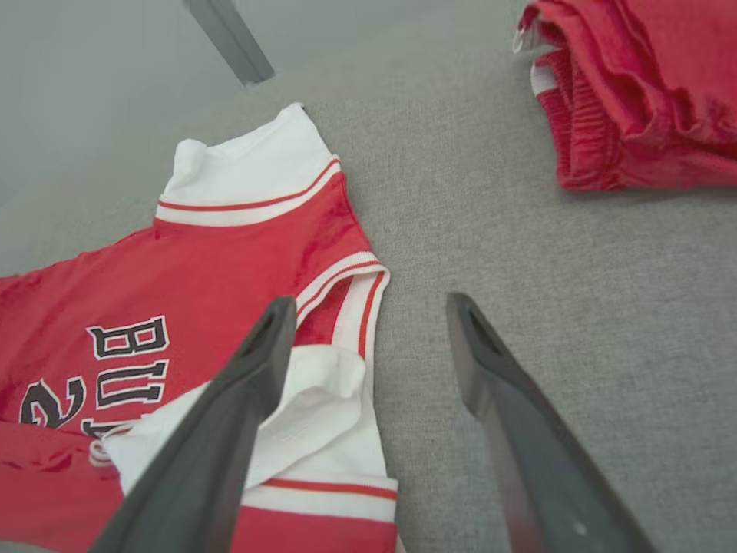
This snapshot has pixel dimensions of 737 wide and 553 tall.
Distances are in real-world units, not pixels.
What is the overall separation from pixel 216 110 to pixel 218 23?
34.5cm

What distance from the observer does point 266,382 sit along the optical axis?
83 mm

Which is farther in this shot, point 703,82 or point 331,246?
point 331,246

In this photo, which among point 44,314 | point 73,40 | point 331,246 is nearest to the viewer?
point 331,246

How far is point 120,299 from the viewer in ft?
0.885

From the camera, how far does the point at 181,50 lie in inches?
26.11

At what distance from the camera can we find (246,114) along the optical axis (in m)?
0.365

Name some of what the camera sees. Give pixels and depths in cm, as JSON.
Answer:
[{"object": "garment", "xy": [173, 307], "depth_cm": 24.6}]

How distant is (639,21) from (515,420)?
0.174m

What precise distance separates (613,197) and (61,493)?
1.122 ft

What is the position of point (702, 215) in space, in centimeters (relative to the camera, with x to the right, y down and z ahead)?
(14.6, -2.7, 16.5)

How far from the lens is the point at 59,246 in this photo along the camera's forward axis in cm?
37.4

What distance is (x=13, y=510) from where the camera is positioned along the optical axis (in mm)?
218

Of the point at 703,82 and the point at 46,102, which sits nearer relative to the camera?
the point at 703,82

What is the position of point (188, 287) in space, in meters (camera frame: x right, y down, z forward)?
(-0.121, 0.007, 0.250)

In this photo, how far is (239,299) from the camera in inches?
9.12

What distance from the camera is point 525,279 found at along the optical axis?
7.09 inches

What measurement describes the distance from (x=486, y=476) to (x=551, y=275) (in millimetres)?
92
